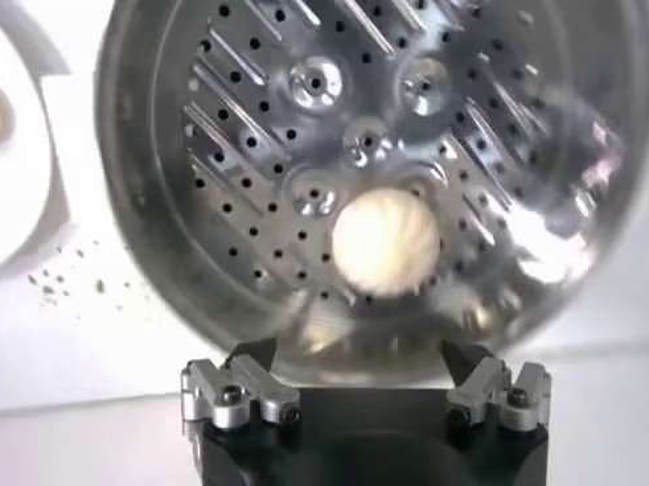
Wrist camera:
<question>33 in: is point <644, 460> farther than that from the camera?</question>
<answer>no</answer>
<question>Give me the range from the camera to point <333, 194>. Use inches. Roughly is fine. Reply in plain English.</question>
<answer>In camera coordinates, point <333, 194> has a depth of 13 in.</answer>
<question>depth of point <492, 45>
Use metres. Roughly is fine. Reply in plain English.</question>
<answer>The estimated depth of point <492, 45> from the camera is 0.30 m.</answer>
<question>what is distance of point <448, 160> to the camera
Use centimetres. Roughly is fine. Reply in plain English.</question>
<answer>Along the camera's viewing axis, point <448, 160> is 32 cm out.</answer>
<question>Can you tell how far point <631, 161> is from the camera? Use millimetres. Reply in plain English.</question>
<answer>Point <631, 161> has a depth from the camera of 262 mm.</answer>
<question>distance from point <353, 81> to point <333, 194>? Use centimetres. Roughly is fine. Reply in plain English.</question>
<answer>Going straight from point <353, 81> to point <333, 194> covers 8 cm.</answer>
